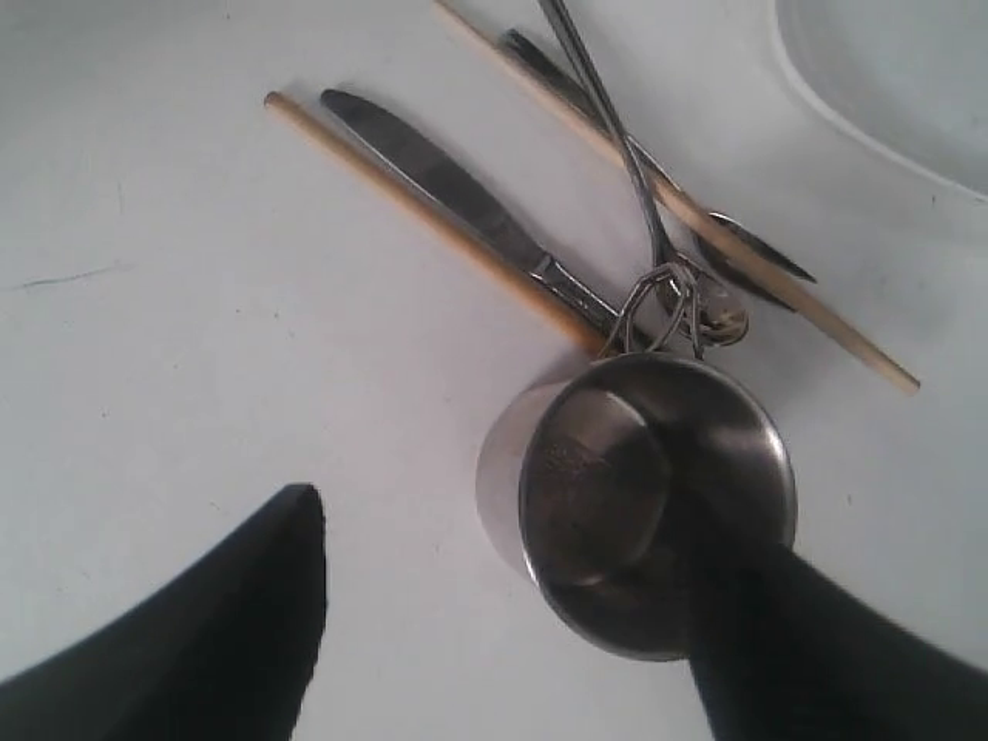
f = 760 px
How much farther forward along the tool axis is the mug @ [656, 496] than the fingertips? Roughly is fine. 15 cm.
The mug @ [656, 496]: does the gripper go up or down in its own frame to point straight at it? It's down.
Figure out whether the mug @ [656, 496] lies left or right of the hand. That's right.
